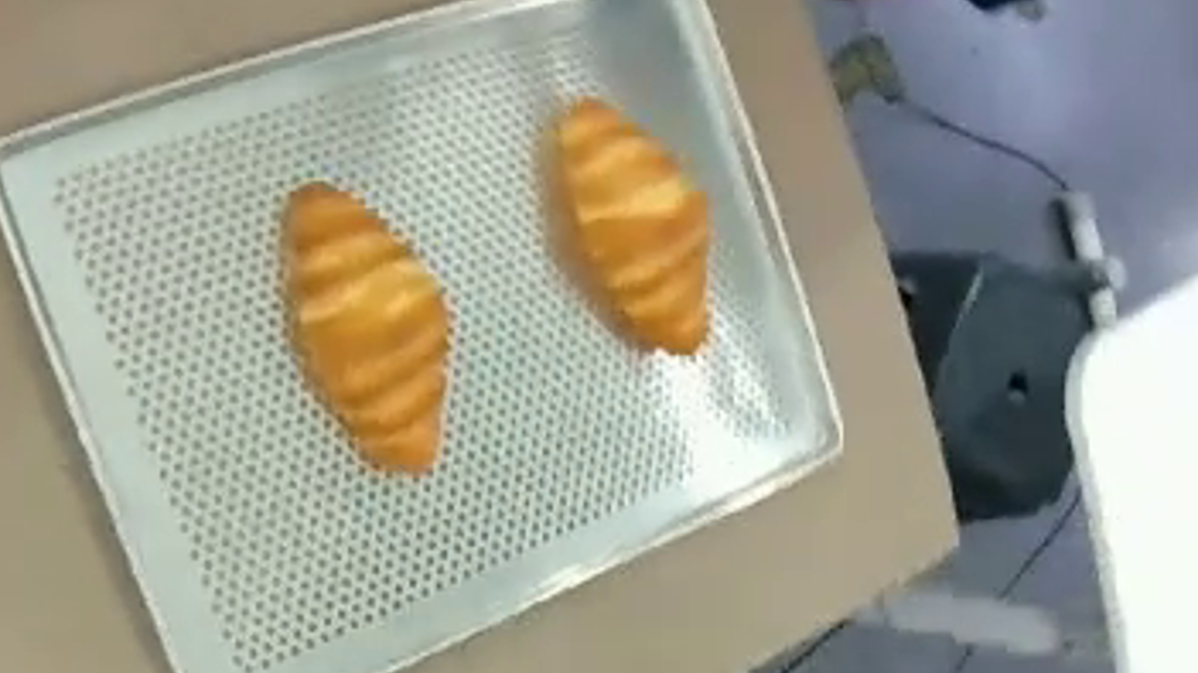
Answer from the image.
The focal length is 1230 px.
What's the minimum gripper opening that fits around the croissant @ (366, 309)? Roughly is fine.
7 centimeters.
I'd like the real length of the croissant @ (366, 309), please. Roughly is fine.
13 centimeters.
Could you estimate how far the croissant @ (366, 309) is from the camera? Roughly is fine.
56 centimeters.
